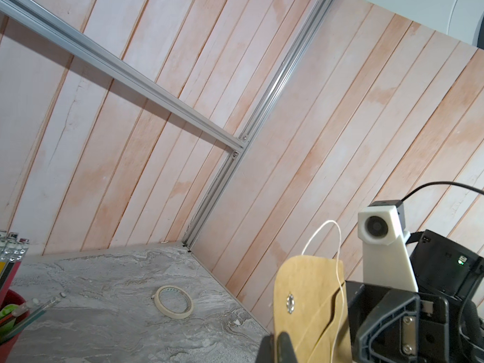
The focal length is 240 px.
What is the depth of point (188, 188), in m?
0.743
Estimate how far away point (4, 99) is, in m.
0.337
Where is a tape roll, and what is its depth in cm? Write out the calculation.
Location: (165, 310)
Edges: (157, 290), (190, 314)
Apparent span = sqrt((190 - 157)**2 + (314 - 290)**2) = 41 px
Actual span ~ 9.4 cm
Depth = focal length * actual span / apparent span = 240 * 9.4 / 41 = 55.0 cm
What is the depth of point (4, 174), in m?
0.376
